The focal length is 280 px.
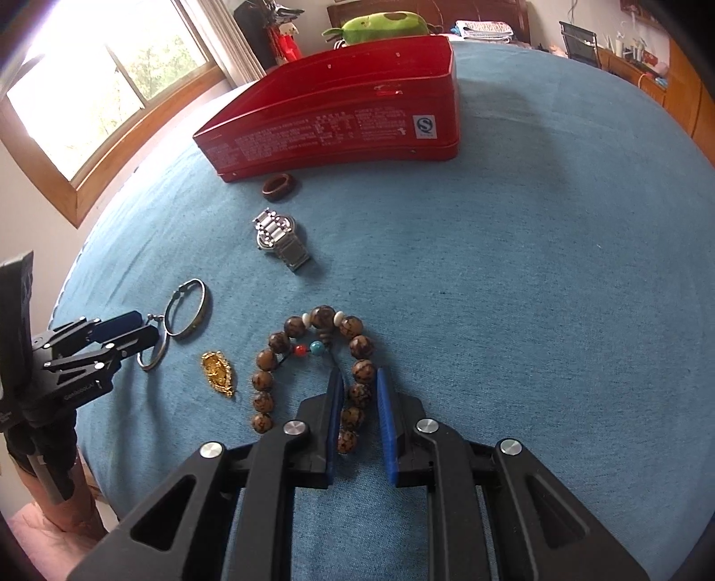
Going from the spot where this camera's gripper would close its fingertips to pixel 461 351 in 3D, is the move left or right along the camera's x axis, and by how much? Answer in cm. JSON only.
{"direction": "right", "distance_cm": 4.6}

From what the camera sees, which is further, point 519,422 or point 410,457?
point 519,422

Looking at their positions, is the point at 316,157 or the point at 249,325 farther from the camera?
the point at 316,157

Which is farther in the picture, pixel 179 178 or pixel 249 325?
pixel 179 178

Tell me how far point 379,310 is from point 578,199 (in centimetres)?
15.8

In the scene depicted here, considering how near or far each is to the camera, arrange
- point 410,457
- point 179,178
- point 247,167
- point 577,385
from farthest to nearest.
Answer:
point 179,178, point 247,167, point 577,385, point 410,457

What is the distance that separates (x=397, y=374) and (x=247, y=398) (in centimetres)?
8.1

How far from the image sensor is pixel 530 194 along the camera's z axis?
143 millimetres

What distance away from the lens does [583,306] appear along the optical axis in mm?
106

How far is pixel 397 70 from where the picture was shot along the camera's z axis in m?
0.268

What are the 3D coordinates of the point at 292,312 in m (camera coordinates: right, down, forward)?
(-0.036, 0.004, 0.150)

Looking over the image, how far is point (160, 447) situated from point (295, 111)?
0.849 feet

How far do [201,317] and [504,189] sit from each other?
22.2 centimetres

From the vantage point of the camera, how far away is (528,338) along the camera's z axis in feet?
0.360

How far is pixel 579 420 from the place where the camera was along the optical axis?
8.5 cm

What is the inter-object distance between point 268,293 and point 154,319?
0.394 ft

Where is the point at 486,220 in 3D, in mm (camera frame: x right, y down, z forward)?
(76, -50, 143)

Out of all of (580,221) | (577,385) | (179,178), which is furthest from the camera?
(179,178)

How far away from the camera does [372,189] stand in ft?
0.585

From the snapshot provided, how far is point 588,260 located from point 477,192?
0.271ft

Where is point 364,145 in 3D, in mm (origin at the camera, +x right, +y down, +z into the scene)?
(5, -120, 182)

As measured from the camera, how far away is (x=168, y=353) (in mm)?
165

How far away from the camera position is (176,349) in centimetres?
16.5

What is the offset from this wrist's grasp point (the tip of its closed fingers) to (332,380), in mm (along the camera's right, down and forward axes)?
(-11, -7, -26)

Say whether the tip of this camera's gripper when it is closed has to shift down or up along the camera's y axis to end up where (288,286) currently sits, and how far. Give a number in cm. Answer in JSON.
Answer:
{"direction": "up", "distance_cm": 4.7}

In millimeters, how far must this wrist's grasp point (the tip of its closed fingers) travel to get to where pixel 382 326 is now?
28

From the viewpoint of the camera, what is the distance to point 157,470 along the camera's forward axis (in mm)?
126
